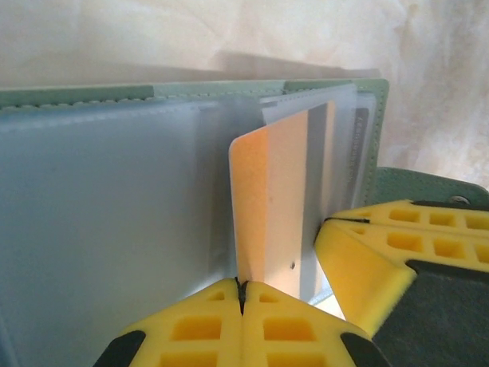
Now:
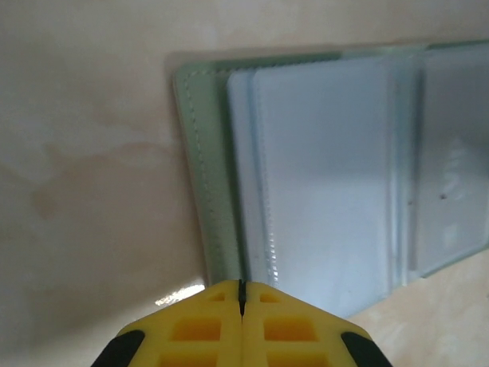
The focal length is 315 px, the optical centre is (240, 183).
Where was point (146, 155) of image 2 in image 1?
out of view
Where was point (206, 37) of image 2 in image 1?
out of view
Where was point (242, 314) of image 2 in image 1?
on the gripper
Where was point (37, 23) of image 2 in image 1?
out of view
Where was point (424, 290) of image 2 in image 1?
hidden
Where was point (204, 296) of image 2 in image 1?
on the gripper
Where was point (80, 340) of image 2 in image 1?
out of view
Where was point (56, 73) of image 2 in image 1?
out of view
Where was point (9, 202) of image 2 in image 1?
out of view
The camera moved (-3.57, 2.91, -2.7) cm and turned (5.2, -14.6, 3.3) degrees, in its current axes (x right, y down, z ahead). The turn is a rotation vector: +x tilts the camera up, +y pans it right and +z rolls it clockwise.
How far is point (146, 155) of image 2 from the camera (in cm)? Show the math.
In image 1: out of view, so can't triangulate
Depth by eye ~ 8.8 cm
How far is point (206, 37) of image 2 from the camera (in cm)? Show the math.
In image 1: out of view, so can't triangulate
Depth by eye ~ 8.9 cm
